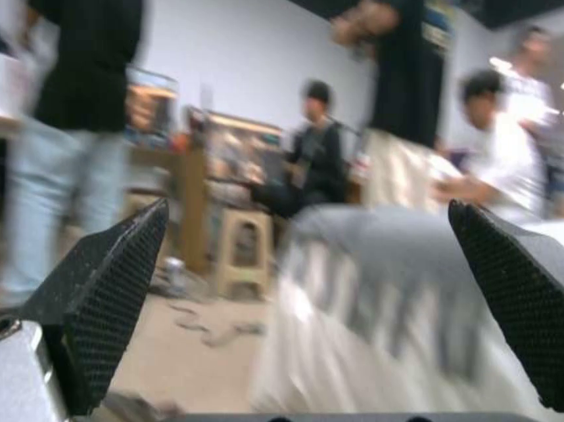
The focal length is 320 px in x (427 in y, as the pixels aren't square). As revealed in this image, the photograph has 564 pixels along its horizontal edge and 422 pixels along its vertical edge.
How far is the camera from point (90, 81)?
39.72 inches

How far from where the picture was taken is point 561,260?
81 millimetres

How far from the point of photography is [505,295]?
0.295ft

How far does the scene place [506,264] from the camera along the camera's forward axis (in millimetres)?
89

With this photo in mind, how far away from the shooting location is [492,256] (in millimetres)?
96

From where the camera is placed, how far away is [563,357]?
71 mm

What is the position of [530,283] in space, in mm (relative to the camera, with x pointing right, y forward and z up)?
(63, 80, -14)

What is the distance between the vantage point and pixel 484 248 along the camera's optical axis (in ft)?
0.326

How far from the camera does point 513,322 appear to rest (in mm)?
88

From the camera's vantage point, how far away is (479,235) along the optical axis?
102 millimetres
